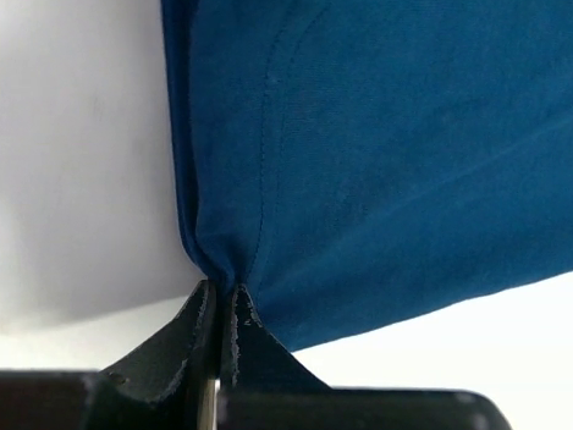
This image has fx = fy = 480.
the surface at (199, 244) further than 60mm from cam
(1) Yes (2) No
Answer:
1
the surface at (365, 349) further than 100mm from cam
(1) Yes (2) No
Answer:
1
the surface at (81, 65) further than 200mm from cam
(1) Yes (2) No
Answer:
2
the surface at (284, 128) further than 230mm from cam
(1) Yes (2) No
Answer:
2
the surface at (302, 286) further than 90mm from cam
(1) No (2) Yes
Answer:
2
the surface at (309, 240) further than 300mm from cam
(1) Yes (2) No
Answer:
2
